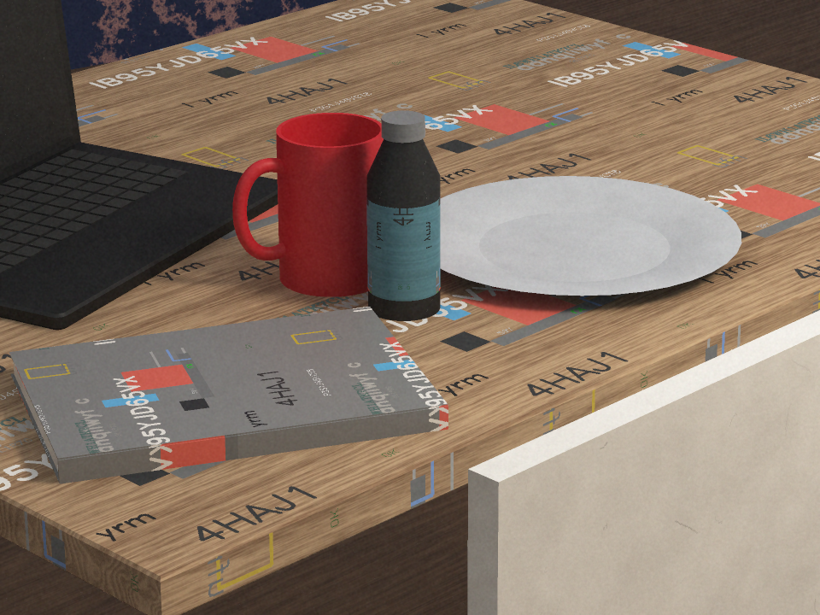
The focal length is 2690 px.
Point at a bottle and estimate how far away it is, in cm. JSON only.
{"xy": [403, 222], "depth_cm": 182.8}
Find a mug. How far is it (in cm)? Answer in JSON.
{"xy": [317, 202], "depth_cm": 187.1}
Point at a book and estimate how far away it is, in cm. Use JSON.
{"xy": [223, 394], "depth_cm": 170.4}
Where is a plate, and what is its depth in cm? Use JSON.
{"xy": [582, 236], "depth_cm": 199.4}
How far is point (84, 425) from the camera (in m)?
1.662
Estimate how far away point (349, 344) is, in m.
1.776
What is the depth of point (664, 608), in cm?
139.8
